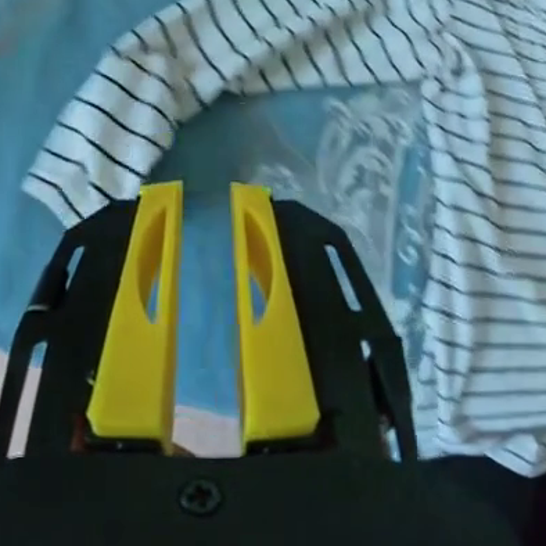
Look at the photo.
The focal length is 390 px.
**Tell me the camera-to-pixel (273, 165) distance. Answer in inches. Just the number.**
13.1

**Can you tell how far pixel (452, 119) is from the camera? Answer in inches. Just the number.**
14.4

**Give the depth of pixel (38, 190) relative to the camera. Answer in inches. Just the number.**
11.2

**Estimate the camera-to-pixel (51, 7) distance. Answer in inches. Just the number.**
11.2

